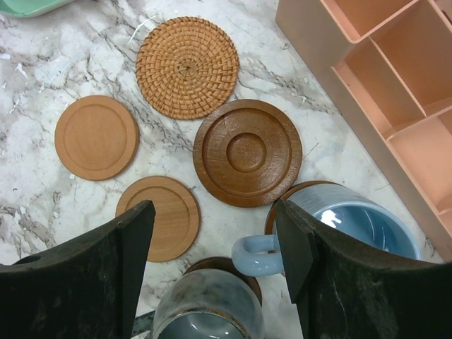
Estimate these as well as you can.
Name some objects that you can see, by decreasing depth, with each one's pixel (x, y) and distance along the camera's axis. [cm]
1. light brown wooden coaster: [97, 137], 29.1 cm
2. woven rattan coaster: [187, 67], 28.8 cm
3. light brown wooden coaster: [177, 220], 28.7 cm
4. blue ceramic mug: [338, 207], 26.9 cm
5. pink plastic organizer: [386, 66], 22.6 cm
6. gray glass cup: [204, 304], 20.3 cm

